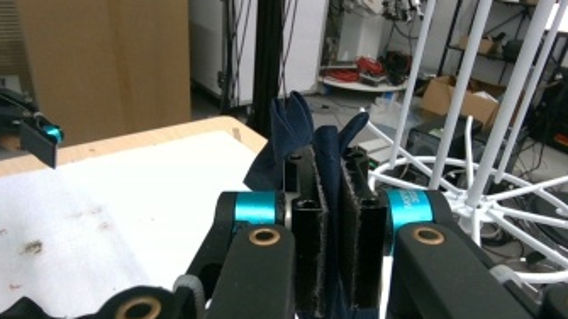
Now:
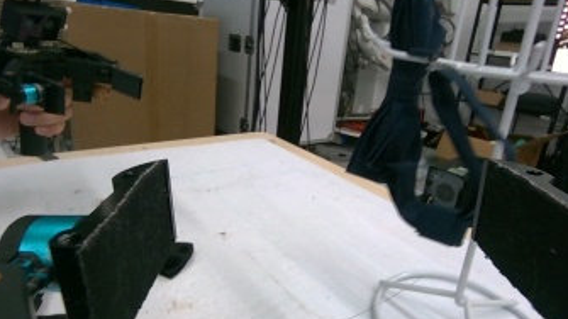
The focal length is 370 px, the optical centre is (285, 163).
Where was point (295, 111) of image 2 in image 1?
[271, 71]
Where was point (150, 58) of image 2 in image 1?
[112, 10]
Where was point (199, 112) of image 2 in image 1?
[172, 67]
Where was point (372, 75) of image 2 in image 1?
[358, 20]
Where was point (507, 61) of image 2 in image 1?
[504, 7]
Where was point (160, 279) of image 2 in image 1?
out of view
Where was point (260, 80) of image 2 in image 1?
[231, 41]
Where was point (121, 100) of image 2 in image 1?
[85, 59]
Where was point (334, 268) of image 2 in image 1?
out of view
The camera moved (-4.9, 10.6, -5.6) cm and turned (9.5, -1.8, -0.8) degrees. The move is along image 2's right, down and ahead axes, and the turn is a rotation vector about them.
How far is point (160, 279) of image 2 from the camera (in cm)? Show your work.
In image 1: out of view, so can't triangulate
Depth by eye: about 32.3 cm
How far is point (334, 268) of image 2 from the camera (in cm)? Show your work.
In image 1: out of view, so can't triangulate
Depth by eye: about 36.1 cm
